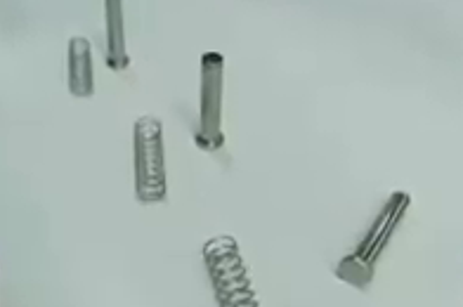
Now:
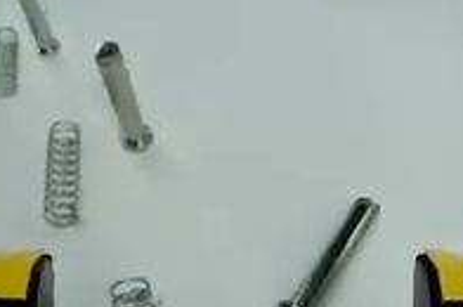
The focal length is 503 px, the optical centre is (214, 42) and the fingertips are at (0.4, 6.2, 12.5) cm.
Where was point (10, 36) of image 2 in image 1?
[84, 46]
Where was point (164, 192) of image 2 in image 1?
[236, 180]
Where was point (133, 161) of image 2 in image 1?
[206, 155]
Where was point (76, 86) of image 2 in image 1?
[147, 94]
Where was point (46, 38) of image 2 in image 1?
[119, 52]
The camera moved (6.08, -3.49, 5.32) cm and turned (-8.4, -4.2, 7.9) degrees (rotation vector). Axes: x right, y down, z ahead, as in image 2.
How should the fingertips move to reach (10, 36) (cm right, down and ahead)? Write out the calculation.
Same point in image 1: (84, 46)
Lens distortion: too large to triangulate
Estimated depth ~ 30.4 cm
Right of the camera ~ -13.1 cm
Down from the camera ~ -0.4 cm
Offset = (right, down, depth) - fingertips = (-13.1, -0.4, 30.4) - (0.4, 6.2, 12.5) = (-13.5, -6.6, 17.9) cm
Between the fingers? no
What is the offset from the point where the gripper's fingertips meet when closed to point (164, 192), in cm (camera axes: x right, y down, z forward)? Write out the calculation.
Same point in image 1: (236, 180)
Lens distortion: small
Corrected for the turn = (236, 180) rotated by (8.4, 4.2, -7.9) degrees = (285, 97)
Parallax in x = 285 - 164 = 121 px
Pixels from centre = 285 - 214 = 71 px
Depth = (focal length * move right - pixels from centre * move ahead) / parallax = (503 * 6.08 - 71 * 5.32) / 121 = (3058.24 - 377.72) / 121 = 2680.52 / 121 = 22.2 cm
Right of the camera ~ -2.3 cm
Down from the camera ~ 6.8 cm
Offset = (right, down, depth) - fingertips = (-2.3, 6.8, 22.2) - (0.4, 6.2, 12.5) = (-2.7, 0.6, 9.7) cm
Between the fingers? no
